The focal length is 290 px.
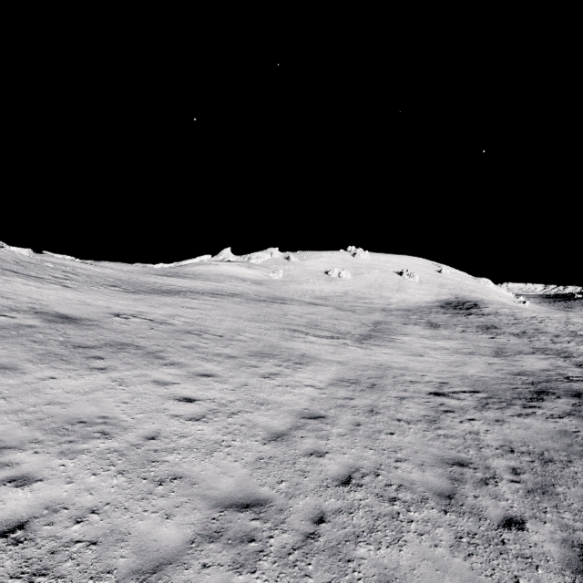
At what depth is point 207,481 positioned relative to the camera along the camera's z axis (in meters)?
5.87

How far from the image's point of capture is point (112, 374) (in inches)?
371

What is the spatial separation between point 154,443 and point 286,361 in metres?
8.09

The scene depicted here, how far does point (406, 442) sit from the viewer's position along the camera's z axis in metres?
8.48

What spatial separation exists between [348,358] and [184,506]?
41.8 ft

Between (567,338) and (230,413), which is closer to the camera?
(230,413)

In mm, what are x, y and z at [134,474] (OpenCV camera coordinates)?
(-3068, 3566, 5691)

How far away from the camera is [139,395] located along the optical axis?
855cm

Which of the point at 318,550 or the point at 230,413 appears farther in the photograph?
the point at 230,413

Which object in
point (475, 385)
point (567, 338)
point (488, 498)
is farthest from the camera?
point (567, 338)

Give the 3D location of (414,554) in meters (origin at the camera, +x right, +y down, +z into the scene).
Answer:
(2.04, 4.37, 4.85)

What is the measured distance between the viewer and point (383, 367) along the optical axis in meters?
16.0

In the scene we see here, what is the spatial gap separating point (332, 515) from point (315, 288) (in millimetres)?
67674

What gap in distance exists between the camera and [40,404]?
23.8 ft

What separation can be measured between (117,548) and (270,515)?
2398 millimetres

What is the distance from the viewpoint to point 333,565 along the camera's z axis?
4.48 m

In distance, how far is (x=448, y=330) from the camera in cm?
3338

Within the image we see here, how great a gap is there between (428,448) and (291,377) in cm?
564

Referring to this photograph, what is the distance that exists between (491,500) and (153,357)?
11204 millimetres

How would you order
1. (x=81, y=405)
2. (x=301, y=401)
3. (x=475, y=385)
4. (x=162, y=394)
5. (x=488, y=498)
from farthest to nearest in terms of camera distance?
(x=475, y=385) → (x=301, y=401) → (x=162, y=394) → (x=81, y=405) → (x=488, y=498)

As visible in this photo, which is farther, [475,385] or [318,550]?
[475,385]

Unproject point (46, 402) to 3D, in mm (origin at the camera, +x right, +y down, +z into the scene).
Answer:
(-6208, 2799, 7371)

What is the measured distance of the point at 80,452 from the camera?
5977 millimetres
